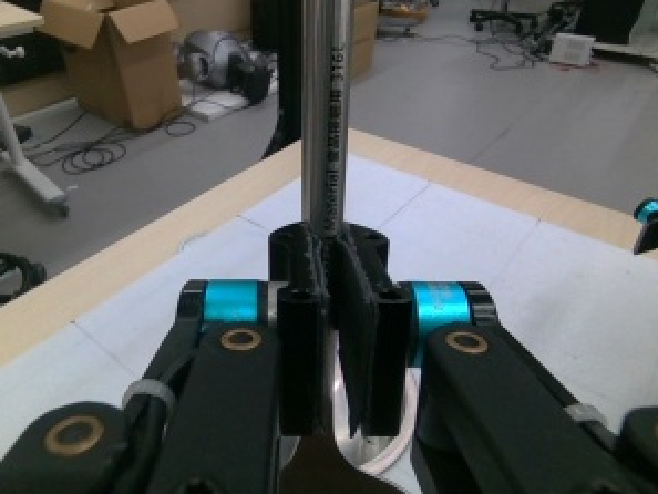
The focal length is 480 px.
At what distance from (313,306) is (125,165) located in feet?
6.512

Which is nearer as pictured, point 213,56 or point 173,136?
point 173,136

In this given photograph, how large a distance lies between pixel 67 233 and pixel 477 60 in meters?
2.578

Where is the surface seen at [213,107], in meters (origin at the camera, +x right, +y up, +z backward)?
(-0.559, 0.674, -2.268)

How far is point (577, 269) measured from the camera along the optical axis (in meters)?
0.472

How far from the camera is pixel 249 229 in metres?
0.497

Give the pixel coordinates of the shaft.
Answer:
[322, 109]

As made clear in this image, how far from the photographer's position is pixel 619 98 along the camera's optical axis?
2.597 metres

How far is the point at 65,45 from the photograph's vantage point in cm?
202.5

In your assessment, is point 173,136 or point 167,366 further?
point 173,136

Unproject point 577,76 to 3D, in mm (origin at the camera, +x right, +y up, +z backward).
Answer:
(1386, 963, -2849)

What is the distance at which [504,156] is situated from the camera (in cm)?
204.4

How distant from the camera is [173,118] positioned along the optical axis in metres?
2.216

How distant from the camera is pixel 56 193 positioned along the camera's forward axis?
1.551 meters

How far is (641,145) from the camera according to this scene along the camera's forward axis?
217.0 cm

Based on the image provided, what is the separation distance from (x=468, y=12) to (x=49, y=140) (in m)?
3.419

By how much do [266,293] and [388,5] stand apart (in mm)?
4105

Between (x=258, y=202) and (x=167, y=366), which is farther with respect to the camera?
(x=258, y=202)
